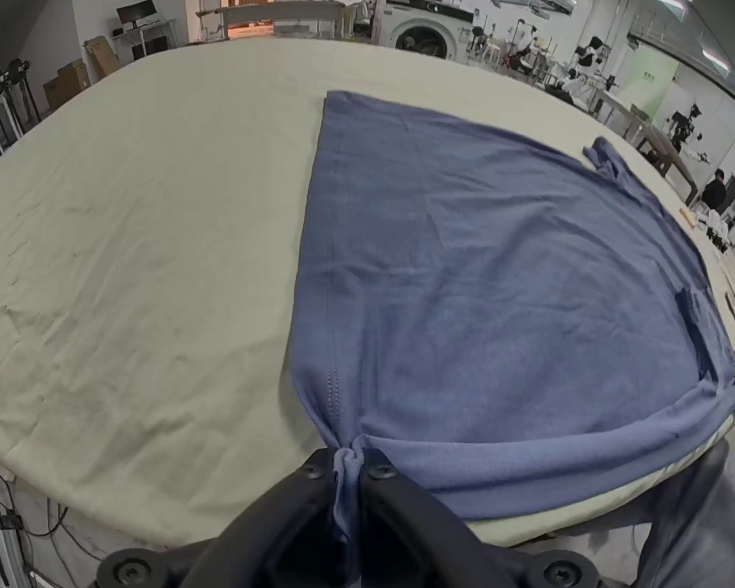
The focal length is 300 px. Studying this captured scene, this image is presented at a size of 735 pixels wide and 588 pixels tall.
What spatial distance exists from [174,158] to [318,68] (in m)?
0.387

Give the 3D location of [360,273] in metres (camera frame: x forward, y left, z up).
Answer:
(0.185, 0.004, 0.013)

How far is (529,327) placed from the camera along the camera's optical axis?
0.193 metres

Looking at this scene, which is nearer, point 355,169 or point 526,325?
point 526,325

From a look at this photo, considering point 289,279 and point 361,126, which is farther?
point 361,126

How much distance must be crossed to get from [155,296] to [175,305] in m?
0.016

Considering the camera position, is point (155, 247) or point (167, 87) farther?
point (167, 87)

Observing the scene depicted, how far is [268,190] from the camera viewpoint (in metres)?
0.210

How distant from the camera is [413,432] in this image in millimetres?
110

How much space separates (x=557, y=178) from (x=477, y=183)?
0.559 ft

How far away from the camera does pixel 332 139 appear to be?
10.70 inches

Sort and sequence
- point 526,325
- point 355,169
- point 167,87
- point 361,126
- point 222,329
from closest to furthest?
1. point 222,329
2. point 526,325
3. point 355,169
4. point 361,126
5. point 167,87

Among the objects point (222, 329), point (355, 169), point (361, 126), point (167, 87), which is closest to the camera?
point (222, 329)

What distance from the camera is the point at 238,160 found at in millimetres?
230

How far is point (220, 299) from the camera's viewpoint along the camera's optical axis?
6.12 inches

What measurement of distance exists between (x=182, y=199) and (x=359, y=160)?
0.505 feet

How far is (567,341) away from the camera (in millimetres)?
196

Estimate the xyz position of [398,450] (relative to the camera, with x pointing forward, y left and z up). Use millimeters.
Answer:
(105, -13, -60)

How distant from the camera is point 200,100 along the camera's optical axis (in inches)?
12.68

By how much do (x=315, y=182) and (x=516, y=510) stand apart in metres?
0.250

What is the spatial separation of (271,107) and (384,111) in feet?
0.458

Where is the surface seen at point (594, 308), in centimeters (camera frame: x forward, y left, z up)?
(21.7, -20.3, -0.8)

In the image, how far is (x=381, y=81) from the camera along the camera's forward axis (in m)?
0.442
